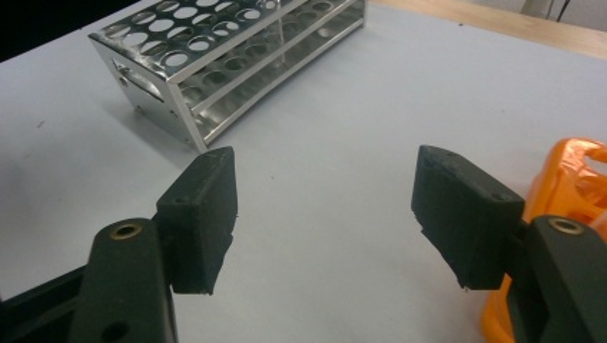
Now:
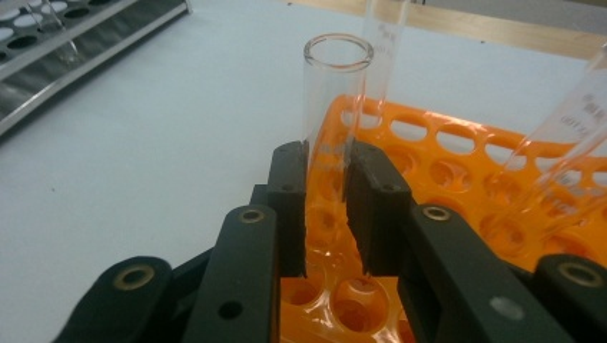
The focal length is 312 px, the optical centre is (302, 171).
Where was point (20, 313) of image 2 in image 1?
[268, 277]
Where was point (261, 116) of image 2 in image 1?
[448, 137]
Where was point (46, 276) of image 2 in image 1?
[281, 251]
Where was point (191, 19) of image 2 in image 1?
[365, 33]
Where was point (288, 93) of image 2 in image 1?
[472, 118]
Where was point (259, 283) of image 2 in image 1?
on the gripper
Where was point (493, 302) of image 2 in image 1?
on the gripper
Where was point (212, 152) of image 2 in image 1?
[406, 166]
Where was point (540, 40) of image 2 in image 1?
out of view
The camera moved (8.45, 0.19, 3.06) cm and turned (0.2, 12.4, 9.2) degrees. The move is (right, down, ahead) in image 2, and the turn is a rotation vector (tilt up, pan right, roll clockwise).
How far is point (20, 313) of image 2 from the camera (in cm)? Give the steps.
In image 1: (268, 277)
Lens distortion: small
With the camera's turn undone = (268, 277) rotated by (-0.2, -12.4, -9.2) degrees = (216, 293)
Shift in x = 216 − 20 = 196 px
Pixels from centre = 216 − 302 = -86 px
Depth = (focal length × move right − pixels from centre × move ahead) ÷ shift = (312 × 8.45 − (-86) × 3.06) ÷ 196 = (2636.4 − (-263.16)) ÷ 196 = 2899.56 ÷ 196 = 14.8 cm
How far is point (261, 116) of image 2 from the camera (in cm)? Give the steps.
In image 1: (448, 137)
Lens distortion: small
With the camera's turn undone = (448, 137) rotated by (-0.2, -12.4, -9.2) degrees = (366, 124)
Shift in x = 366 − 261 = 105 px
Pixels from centre = 366 − 302 = 64 px
Depth = (focal length × move right − pixels from centre × move ahead) ÷ shift = (312 × 8.45 − 64 × 3.06) ÷ 105 = (2636.4 − 195.84) ÷ 105 = 2440.56 ÷ 105 = 23.2 cm
